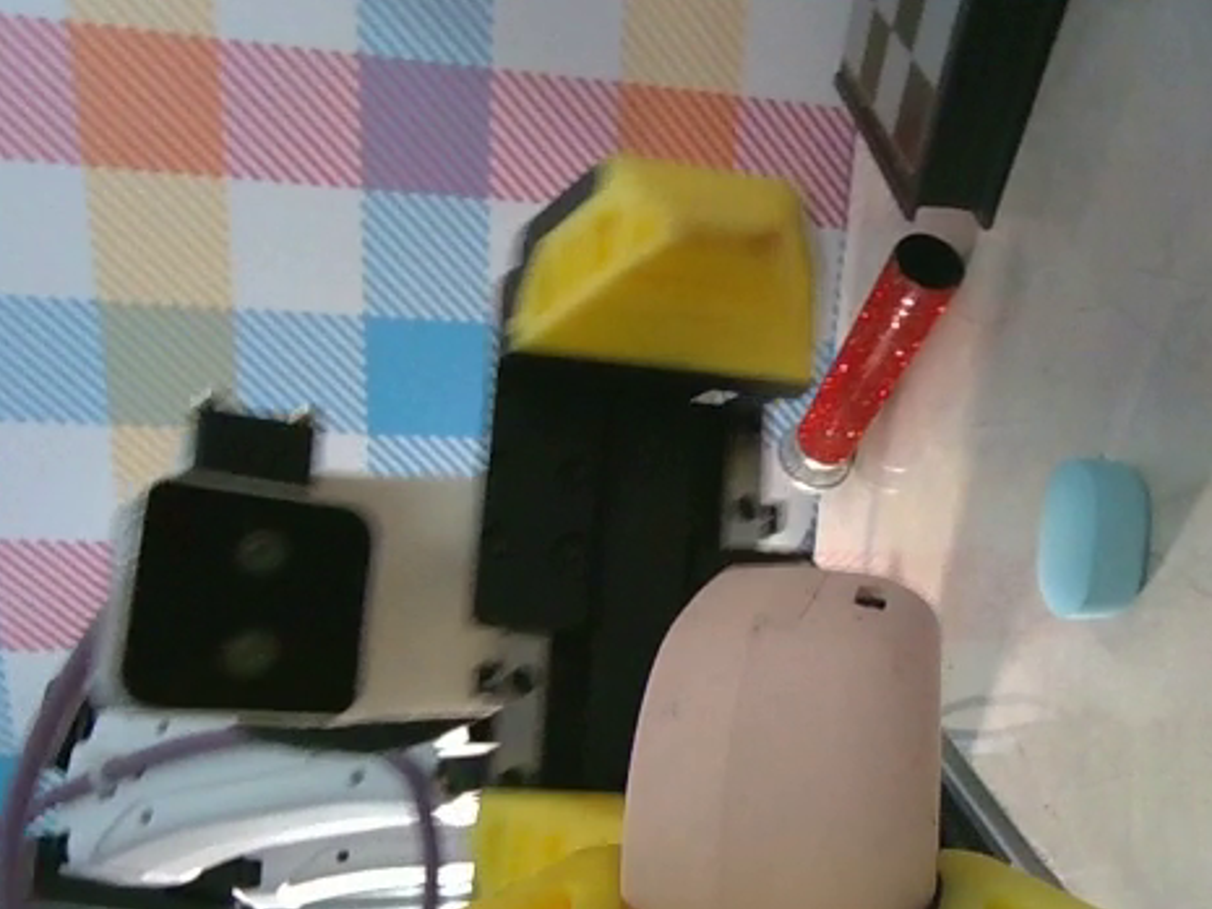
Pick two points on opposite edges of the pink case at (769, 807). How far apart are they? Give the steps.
Real span ≈ 2.7 cm
Opposite edges: (626, 801), (938, 815)
Span in pixels = √((938 − 626)² + (815 − 801)²) = 312 px
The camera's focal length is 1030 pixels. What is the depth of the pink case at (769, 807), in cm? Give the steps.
Distance = focal length × real span ÷ span in pixels = 1030 × 2.7 ÷ 312 = 8.9 cm
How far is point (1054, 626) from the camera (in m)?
0.434
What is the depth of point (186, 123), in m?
0.676
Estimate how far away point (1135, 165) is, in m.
0.378
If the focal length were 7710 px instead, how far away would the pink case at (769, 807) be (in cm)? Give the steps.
Distance = focal length × real span ÷ span in pixels = 7710 × 2.7 ÷ 312 = 66.7 cm
